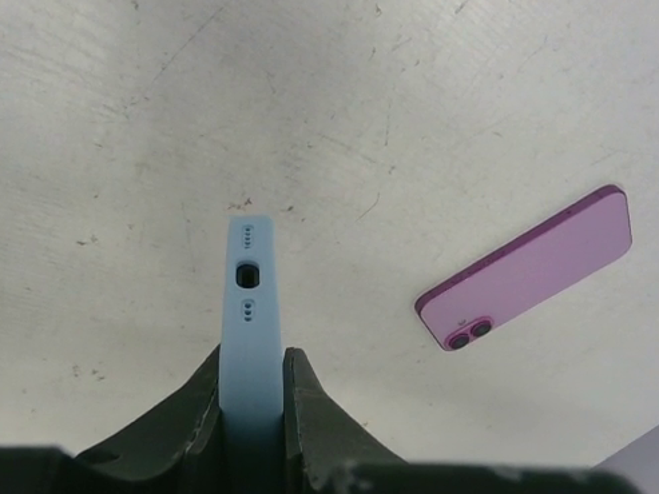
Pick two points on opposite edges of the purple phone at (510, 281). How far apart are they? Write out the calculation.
Real span ≈ 14.7 cm
Opposite edges: (429, 330), (627, 212)
Apparent span = √((627 - 429)² + (330 - 212)²) = 230 px
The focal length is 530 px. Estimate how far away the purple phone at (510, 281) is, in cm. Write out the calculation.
Depth = focal length · real span / apparent span = 530 · 14.7 / 230 = 33.9 cm
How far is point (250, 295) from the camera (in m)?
0.122
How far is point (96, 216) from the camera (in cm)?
25.4
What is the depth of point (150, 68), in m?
0.212
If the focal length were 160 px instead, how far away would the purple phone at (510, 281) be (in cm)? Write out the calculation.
Depth = focal length · real span / apparent span = 160 · 14.7 / 230 = 10.2 cm
